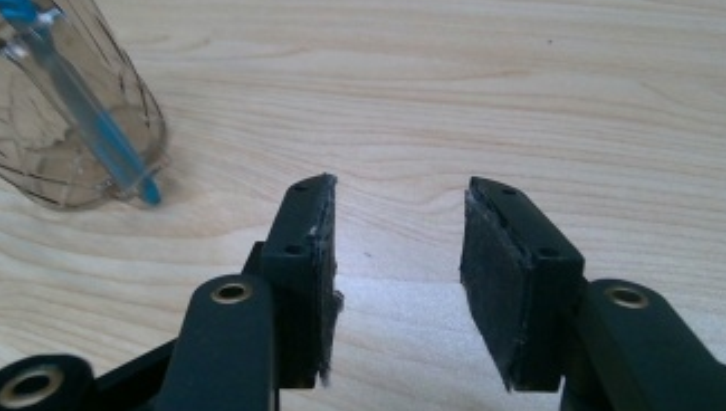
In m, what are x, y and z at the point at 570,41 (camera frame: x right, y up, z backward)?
(0.095, 0.075, -0.220)

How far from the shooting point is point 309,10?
11.04 inches

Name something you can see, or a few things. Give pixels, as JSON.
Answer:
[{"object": "glass", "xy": [23, 77]}]

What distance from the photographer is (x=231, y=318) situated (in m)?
0.066

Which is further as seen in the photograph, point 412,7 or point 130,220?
point 412,7

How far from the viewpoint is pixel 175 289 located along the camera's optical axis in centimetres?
17.8

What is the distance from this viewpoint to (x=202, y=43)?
0.281 meters

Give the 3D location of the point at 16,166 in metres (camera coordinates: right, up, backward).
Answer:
(-0.137, 0.016, -0.191)

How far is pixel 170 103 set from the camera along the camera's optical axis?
252 millimetres

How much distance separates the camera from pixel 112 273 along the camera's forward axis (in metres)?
0.189

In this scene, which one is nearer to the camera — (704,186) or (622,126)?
(704,186)

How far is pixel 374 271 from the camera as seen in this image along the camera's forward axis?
0.167m

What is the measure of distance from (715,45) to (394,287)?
0.170 m

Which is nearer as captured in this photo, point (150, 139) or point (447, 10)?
point (150, 139)

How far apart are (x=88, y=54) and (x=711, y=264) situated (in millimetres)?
222

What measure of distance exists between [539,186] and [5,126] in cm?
19.3

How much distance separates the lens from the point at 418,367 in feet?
0.474

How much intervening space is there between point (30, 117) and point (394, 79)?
0.147 m
